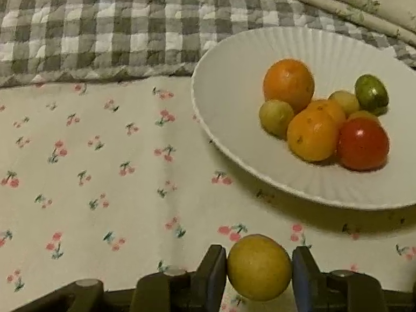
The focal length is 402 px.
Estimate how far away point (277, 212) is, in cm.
26.0
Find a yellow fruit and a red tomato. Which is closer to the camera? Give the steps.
Yellow fruit: pixel (259, 267), depth ≈ 13.9 cm
Red tomato: pixel (363, 142), depth ≈ 26.7 cm
Compare the depths: 13.9 < 26.7
Closer to the camera: yellow fruit
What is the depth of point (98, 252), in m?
0.22
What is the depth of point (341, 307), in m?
0.10
